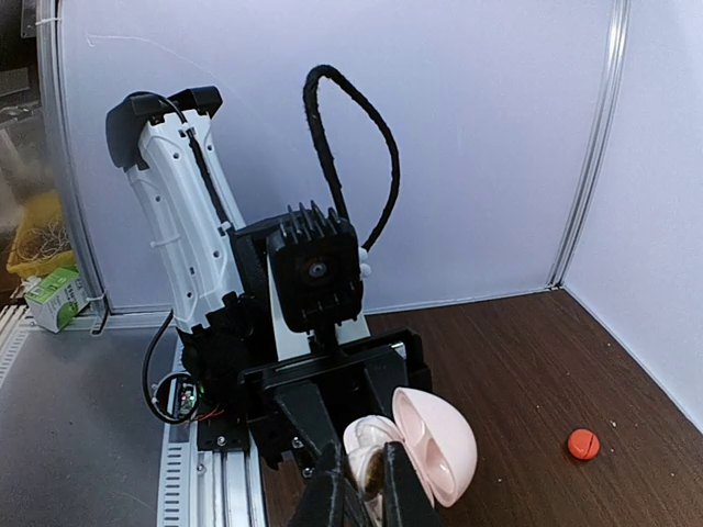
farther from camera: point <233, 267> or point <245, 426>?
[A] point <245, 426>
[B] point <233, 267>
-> A
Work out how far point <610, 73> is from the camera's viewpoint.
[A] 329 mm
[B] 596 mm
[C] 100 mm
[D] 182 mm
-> B
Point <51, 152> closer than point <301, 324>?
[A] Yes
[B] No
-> B
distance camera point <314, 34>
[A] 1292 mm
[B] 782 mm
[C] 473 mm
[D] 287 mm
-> C
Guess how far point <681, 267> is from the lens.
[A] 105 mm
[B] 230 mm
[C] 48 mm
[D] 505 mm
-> D
